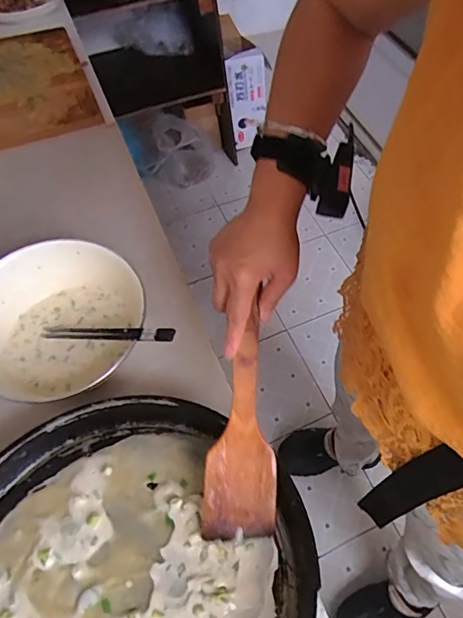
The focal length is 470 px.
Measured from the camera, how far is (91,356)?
1.959ft

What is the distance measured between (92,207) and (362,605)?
0.983 metres

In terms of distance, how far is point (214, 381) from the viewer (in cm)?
63.5

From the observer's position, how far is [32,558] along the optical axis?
1.531ft

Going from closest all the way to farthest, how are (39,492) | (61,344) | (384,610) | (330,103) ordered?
(330,103), (39,492), (61,344), (384,610)

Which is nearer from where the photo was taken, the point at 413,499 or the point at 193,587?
the point at 413,499

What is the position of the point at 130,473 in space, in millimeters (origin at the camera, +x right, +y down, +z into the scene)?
(-99, 167, 502)

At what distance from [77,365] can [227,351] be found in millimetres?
225

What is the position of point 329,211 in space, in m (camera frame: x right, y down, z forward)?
(0.098, -0.097, 0.451)

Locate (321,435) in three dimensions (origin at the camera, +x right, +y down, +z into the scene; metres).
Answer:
(0.234, 0.321, 1.195)

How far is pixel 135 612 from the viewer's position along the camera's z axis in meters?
0.432

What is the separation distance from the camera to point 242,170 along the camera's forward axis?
1.790 m

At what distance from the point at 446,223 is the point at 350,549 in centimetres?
108.8

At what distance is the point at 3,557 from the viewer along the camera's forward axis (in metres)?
0.469

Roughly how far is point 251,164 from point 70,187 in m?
1.085

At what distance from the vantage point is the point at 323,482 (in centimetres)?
118.2

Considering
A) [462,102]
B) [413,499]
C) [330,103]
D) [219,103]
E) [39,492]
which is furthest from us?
[219,103]

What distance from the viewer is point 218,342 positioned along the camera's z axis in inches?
56.87

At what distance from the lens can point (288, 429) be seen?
127.1 centimetres

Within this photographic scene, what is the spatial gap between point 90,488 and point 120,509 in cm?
3.7

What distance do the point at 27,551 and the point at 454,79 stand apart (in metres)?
0.514

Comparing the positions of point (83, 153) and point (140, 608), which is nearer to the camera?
point (140, 608)
